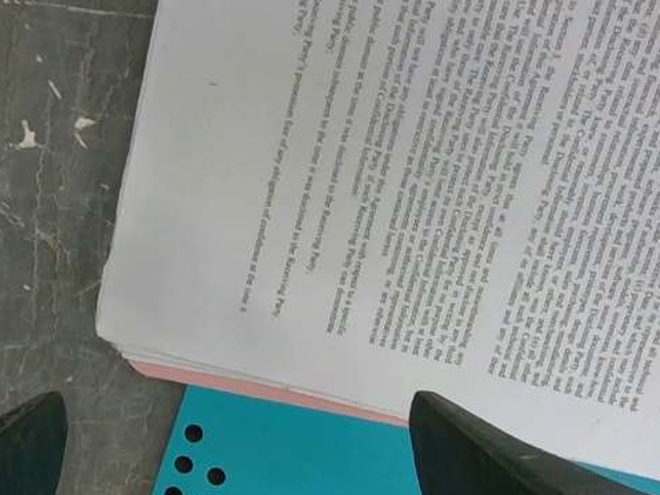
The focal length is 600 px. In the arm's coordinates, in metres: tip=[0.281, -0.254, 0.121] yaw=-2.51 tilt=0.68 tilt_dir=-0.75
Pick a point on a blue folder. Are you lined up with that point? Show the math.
Blue folder: pixel (285, 483)
Going straight down, the gripper lands at: (273, 327)
Offset right in the image: about 0.005 m
Offset up in the image: about -0.068 m
Image right, in the arm's axes = (cos(yaw), sin(yaw)) = (cos(-2.51), sin(-2.51)) = (-0.807, -0.590)
Image up, in the arm's axes = (-sin(yaw), cos(yaw)) = (0.590, -0.807)
Move = offset right * image right + offset up * image up = 0.005 * (-0.807, -0.590) + (-0.068) * (0.590, -0.807) = (-0.044, 0.052) m
New position = tip + move = (0.281, -0.254) + (-0.044, 0.052) = (0.237, -0.202) m
Length of the move = sqrt((-0.044)^2 + 0.052^2) = 0.068 m
Lined up (within 0.02 m)? 0.068 >= 0.02, so no
